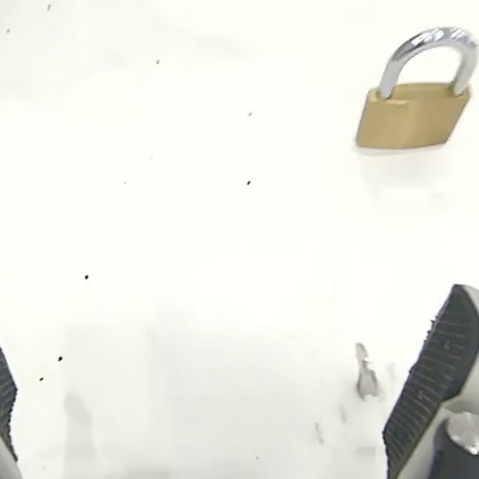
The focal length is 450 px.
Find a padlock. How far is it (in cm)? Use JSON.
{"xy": [403, 116], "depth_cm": 20.7}
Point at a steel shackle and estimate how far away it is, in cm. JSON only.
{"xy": [431, 38], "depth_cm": 17.1}
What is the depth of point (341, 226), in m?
0.208
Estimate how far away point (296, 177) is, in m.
0.223
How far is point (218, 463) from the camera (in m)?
0.176
